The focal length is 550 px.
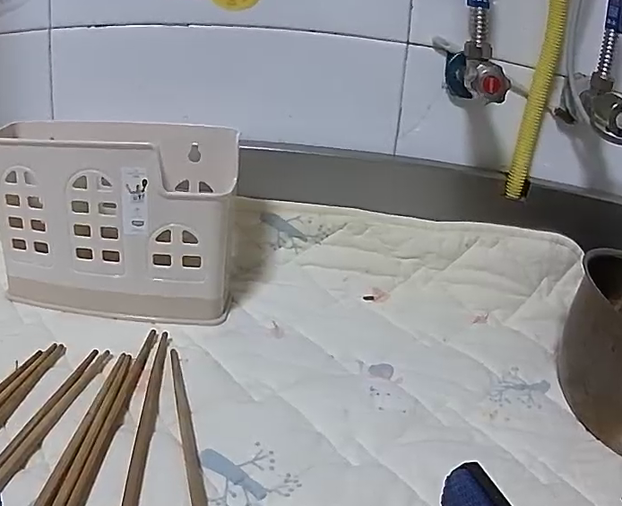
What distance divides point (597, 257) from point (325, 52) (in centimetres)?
29.1

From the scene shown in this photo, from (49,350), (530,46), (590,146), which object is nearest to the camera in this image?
(49,350)

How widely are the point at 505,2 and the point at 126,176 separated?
0.372 meters

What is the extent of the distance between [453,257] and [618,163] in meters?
0.224

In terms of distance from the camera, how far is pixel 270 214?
0.502m

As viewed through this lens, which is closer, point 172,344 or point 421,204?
point 172,344

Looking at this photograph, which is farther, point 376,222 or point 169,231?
point 376,222

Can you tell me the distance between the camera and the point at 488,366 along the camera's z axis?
0.418 metres

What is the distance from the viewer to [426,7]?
461 mm

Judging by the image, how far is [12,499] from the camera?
0.794ft

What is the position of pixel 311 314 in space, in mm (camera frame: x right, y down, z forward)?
(1, 51, 459)

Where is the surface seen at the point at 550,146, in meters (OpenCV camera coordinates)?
(0.244, -0.110, 0.516)

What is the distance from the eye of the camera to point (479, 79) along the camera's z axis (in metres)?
0.417

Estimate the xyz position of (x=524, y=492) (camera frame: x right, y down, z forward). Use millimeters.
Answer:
(136, 140, 297)

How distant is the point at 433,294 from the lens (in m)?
0.499

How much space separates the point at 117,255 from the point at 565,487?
1.165 feet

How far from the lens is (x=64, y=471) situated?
0.262 metres

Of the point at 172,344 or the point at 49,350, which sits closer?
the point at 49,350

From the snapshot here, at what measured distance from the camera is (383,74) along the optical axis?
48.7 cm

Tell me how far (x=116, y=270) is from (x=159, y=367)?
88 mm

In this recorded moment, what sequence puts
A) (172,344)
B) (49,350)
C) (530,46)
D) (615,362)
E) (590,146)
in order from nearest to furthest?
(615,362)
(49,350)
(172,344)
(530,46)
(590,146)

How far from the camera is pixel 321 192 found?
1.660ft

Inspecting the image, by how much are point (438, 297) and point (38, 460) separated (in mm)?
363
